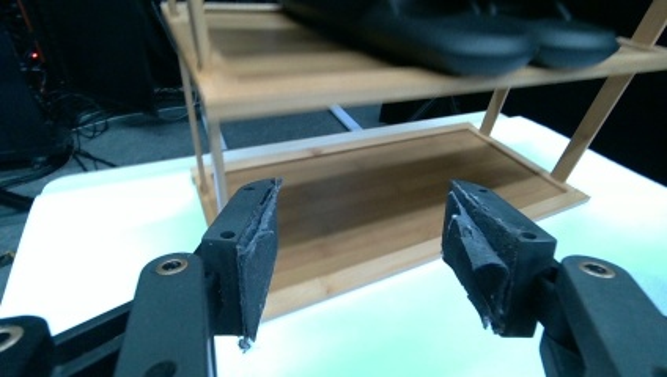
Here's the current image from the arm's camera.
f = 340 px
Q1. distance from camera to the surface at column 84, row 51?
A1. approx. 153.4 centimeters

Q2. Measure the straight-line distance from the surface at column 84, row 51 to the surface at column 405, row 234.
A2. approx. 181.0 centimeters

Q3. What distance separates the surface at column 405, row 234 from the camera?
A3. approx. 36.5 centimeters

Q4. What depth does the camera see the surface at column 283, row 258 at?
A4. approx. 32.4 centimeters

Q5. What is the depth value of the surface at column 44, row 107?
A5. approx. 142.2 centimeters

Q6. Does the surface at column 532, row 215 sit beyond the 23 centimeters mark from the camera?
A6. yes

